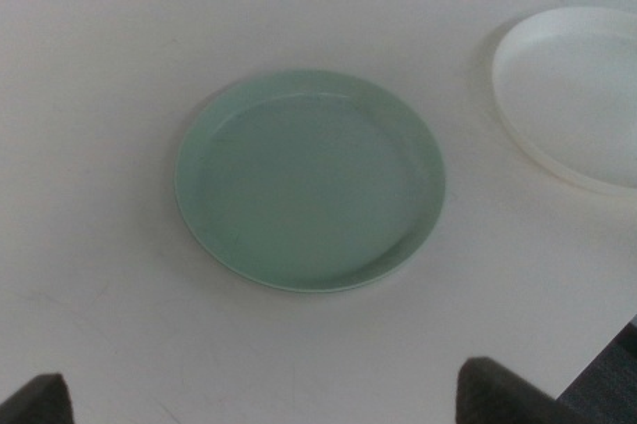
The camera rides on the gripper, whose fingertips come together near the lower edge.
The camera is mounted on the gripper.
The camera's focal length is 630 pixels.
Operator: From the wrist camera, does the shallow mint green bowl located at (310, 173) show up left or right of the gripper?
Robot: That's right.
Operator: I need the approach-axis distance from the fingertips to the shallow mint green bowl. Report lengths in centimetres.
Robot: About 35.3 cm along the axis.
